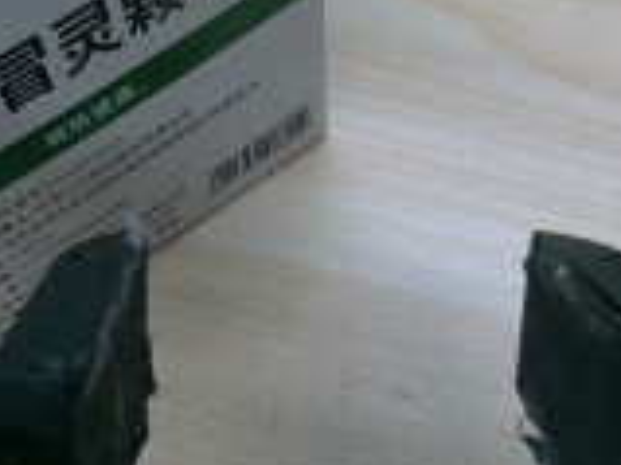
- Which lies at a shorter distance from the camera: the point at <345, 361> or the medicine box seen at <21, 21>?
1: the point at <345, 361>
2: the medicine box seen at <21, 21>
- 2
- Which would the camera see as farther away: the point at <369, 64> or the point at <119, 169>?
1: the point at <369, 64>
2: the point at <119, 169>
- 1
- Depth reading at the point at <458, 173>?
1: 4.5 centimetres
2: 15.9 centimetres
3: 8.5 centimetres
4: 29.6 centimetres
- 2
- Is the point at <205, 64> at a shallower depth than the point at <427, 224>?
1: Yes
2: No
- 1
